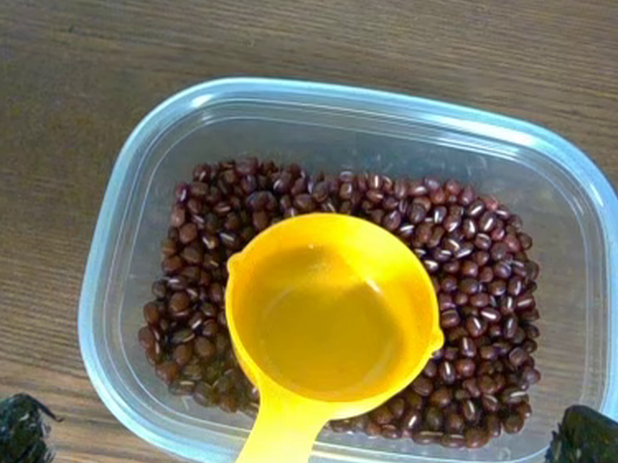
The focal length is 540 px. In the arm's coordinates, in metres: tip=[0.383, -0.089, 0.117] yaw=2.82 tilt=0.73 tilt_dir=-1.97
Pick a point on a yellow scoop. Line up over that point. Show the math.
Yellow scoop: pixel (333, 325)
Where the gripper would land: (290, 418)
Offset right in the picture ~ 0.015 m
Offset up in the picture ~ 0.028 m
Picture right, in the arm's axes = (cos(yaw), sin(yaw)) = (cos(2.82), sin(2.82)) = (-0.949, 0.316)
Picture up, in the arm's axes = (-sin(yaw), cos(yaw)) = (-0.316, -0.949)
Move = offset right * picture right + offset up * picture up = 0.015 * (-0.949, 0.316) + 0.028 * (-0.316, -0.949) = (-0.023, -0.022) m
New position = tip + move = (0.383, -0.089) + (-0.023, -0.022) = (0.360, -0.111) m
Distance to move = sqrt((-0.023)**2 + (-0.022)**2) = 0.032 m
Lined up to begin with (within 0.02 m)? 0.032 >= 0.02, so no
